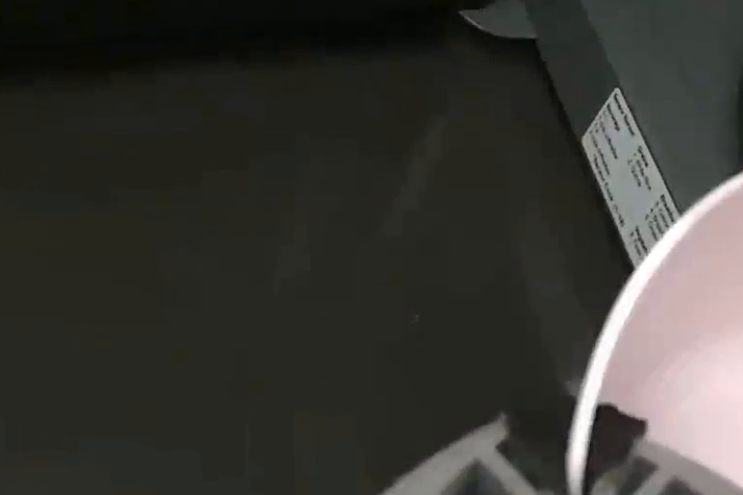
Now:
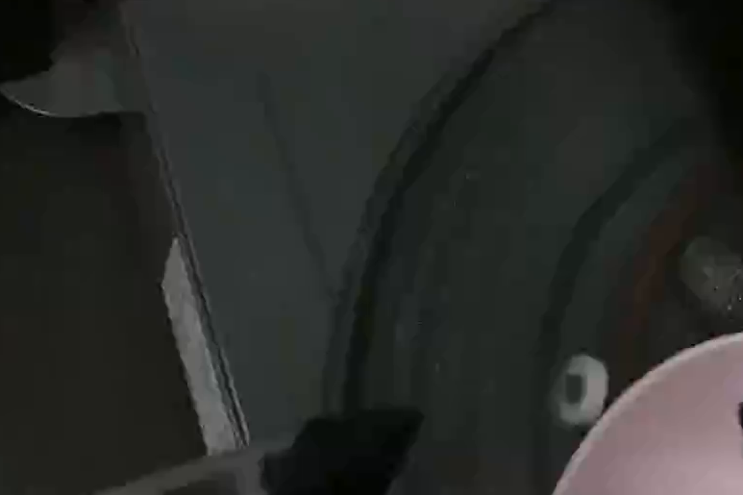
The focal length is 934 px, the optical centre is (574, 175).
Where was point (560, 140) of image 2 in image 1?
out of view
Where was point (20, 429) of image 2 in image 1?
[487, 224]
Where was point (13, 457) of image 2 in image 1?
[485, 239]
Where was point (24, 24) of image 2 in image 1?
out of view
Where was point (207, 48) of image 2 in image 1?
out of view
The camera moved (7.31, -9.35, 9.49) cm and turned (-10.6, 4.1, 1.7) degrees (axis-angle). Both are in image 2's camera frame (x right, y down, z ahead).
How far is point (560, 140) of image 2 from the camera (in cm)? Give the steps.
Match in image 1: out of view, so can't triangulate
Estimated depth ≈ 23.0 cm
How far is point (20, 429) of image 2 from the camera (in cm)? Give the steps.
Match in image 1: (487, 224)
Lens distortion: too large to triangulate
Estimated depth ≈ 19.5 cm
